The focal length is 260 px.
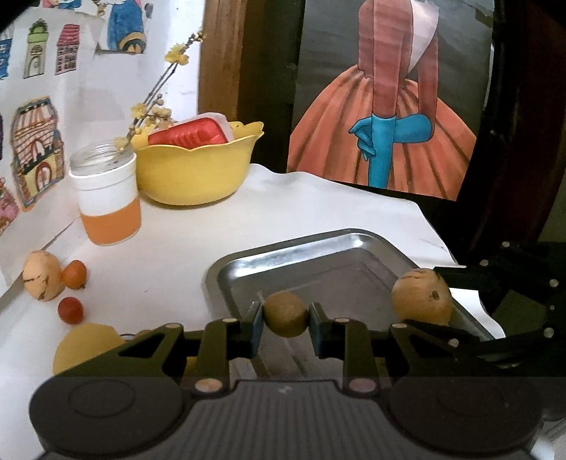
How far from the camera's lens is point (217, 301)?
206 mm

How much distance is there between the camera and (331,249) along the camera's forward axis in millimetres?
292

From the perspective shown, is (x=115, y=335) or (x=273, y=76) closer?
(x=115, y=335)

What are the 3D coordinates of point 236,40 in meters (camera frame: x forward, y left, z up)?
(0.386, 0.086, 0.350)

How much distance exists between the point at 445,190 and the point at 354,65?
0.504 meters

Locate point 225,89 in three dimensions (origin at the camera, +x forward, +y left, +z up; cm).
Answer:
(43.5, 10.7, 26.6)

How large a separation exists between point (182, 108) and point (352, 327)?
509 millimetres

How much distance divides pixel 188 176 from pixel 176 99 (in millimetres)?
259

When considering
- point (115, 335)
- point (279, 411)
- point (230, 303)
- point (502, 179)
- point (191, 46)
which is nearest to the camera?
point (279, 411)

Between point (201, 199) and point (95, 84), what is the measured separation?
0.742 ft

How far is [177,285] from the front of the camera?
0.752ft

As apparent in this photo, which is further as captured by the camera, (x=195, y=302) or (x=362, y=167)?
(x=362, y=167)

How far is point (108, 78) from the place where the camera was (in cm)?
25.6

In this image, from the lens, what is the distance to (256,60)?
52.6 centimetres

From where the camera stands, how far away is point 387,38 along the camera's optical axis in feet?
1.742

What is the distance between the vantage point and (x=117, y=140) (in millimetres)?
249

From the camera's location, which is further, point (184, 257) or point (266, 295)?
point (184, 257)

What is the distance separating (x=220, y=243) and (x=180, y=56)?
23.8 cm

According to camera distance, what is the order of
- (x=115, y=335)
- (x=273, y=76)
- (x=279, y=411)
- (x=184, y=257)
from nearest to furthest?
(x=279, y=411) → (x=115, y=335) → (x=184, y=257) → (x=273, y=76)

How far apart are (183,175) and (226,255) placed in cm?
12.3

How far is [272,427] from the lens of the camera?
0.042 m

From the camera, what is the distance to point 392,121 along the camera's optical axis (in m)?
0.658

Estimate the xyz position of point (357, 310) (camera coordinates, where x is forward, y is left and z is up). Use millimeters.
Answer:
(222, -67, -71)
